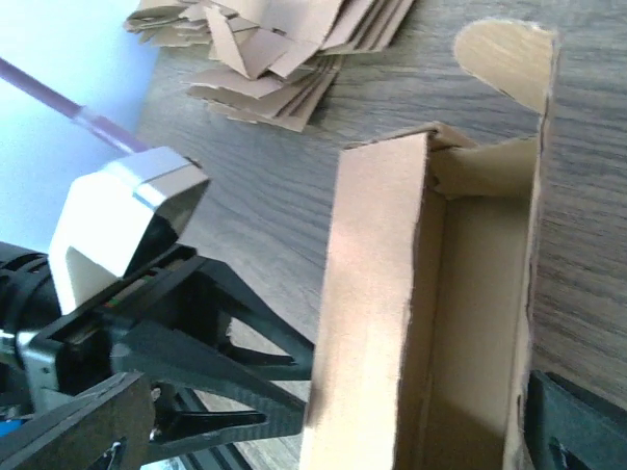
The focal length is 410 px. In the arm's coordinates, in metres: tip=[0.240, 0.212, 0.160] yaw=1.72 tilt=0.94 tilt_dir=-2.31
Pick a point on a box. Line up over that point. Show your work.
Box: pixel (421, 373)
Going straight down, the gripper lands at: (532, 371)
Gap right in the image ≈ -0.051 m
Gap up in the image ≈ -0.002 m
Image right, in the arm's axes = (cos(yaw), sin(yaw)) = (cos(1.72), sin(1.72)) = (-0.149, 0.989)
Image up, in the arm's axes = (-sin(yaw), cos(yaw)) = (-0.989, -0.149)
Move = gap right × image right + gap up × image up = -0.051 × (-0.149, 0.989) + (-0.002) × (-0.989, -0.149) = (0.010, -0.050) m
Target = tip + move = (0.240, 0.212) + (0.010, -0.050) = (0.250, 0.162) m
Distance to move = √(0.010² + (-0.050)²) = 0.051 m
Lined up before moving (within 0.02 m)? 0.051 ≥ 0.02, so no
